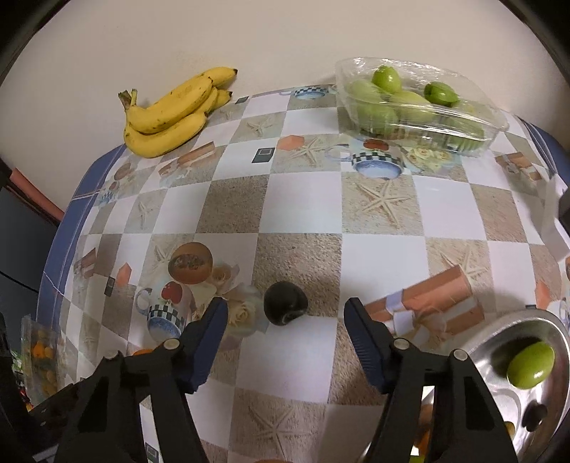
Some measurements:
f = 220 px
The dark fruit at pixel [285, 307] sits 12.9 centimeters from the camera.
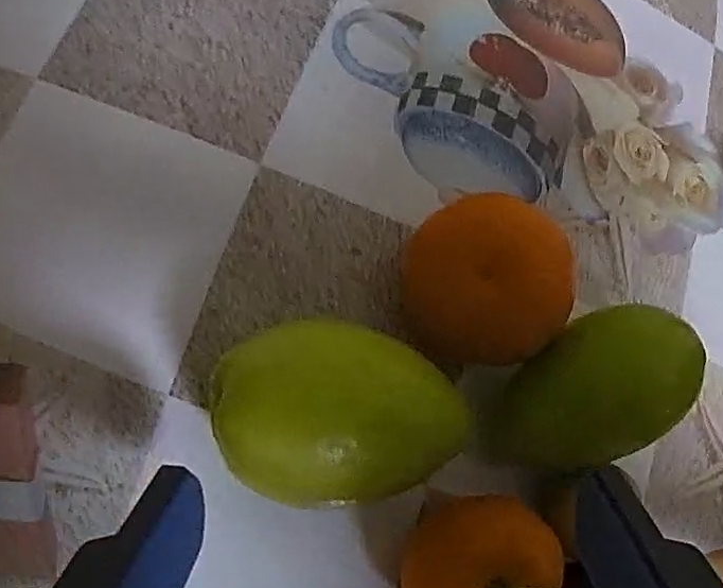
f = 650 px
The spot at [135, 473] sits 13.9 centimeters from the camera.
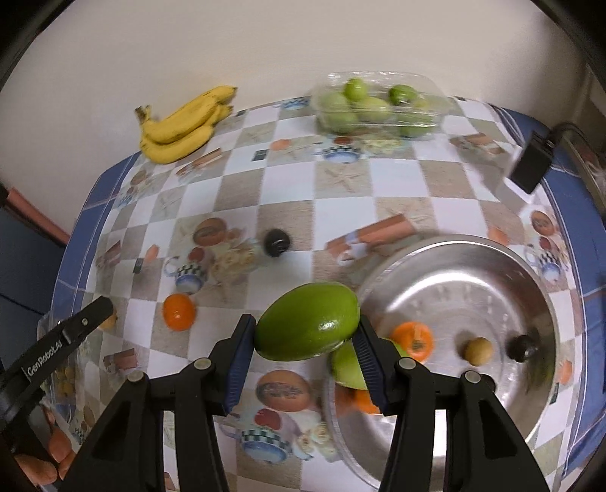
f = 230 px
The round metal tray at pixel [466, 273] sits 18.0 centimeters from the camera.
